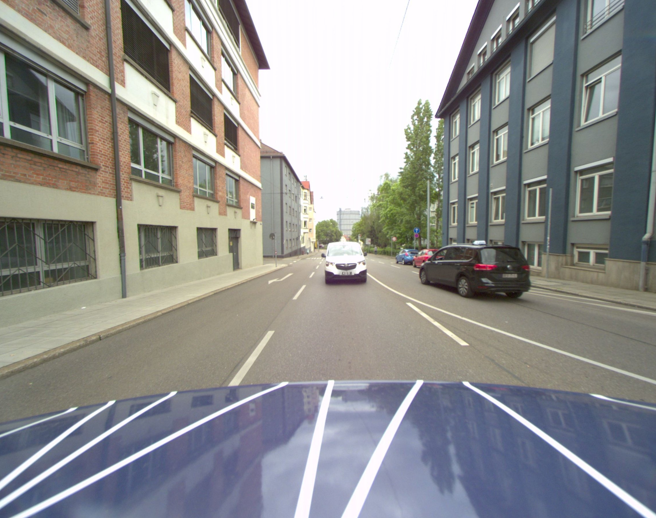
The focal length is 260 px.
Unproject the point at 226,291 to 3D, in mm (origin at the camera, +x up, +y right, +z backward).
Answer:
(-1287, -4090, -10739)

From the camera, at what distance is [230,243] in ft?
56.4

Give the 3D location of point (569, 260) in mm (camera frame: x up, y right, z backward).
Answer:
(-62, 10658, -11408)

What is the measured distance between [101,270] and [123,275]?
2.36 ft

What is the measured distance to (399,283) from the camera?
11.8 m

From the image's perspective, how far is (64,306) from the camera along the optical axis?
647 centimetres

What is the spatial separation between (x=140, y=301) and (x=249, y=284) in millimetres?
5246

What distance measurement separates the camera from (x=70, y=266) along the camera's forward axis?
6742mm

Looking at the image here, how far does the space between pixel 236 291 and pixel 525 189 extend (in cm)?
1567

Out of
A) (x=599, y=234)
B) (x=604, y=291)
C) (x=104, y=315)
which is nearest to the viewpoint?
(x=104, y=315)

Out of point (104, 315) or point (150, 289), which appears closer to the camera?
point (104, 315)

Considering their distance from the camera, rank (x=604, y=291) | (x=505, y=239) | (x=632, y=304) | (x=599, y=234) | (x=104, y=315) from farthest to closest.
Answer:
(x=505, y=239) → (x=599, y=234) → (x=604, y=291) → (x=632, y=304) → (x=104, y=315)

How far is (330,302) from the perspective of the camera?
26.3 feet

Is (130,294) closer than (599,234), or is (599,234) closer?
(130,294)

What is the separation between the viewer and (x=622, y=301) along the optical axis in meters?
8.02

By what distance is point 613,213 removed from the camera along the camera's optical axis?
9378 mm

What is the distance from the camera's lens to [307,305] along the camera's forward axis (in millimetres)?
7775

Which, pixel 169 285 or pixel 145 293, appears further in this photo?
pixel 169 285

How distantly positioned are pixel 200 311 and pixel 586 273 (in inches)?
567

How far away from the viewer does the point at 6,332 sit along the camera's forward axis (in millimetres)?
5355

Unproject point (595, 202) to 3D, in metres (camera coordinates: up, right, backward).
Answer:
(2.29, 10.81, -10.36)

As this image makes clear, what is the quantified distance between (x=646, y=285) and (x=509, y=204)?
25.1ft

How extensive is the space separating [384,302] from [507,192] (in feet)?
41.9
